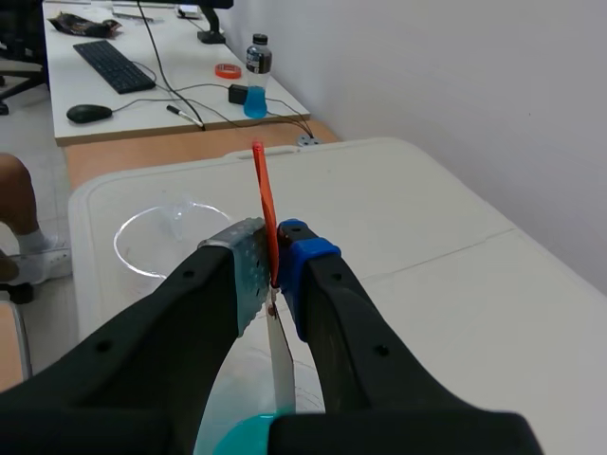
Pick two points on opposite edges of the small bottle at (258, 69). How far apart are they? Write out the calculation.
Actual size ≈ 22.4 cm
Endpoints: (256, 118), (260, 34)
Size in the image = √((260 − 256)² + (118 − 34)²) = 84 px
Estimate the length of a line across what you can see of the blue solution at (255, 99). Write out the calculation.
Actual size ≈ 8.7 cm
Endpoints: (255, 86), (255, 118)
Size in the image = 118 − 86 = 32 px
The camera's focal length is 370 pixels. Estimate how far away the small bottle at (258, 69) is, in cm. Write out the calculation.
Depth = focal length × actual size ÷ size in the image = 370 × 22.4 ÷ 84 = 98.7 cm
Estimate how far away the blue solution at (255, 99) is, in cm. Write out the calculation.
Depth = focal length × actual size ÷ size in the image = 370 × 8.7 ÷ 32 = 100.6 cm
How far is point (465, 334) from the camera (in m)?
0.38
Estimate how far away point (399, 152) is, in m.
0.63
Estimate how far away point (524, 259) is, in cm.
47.4
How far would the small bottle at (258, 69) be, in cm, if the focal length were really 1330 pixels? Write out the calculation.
Depth = focal length × actual size ÷ size in the image = 1330 × 22.4 ÷ 84 = 354.7 cm
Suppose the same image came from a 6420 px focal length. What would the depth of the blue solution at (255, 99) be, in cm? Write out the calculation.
Depth = focal length × actual size ÷ size in the image = 6420 × 8.7 ÷ 32 = 1745.4 cm
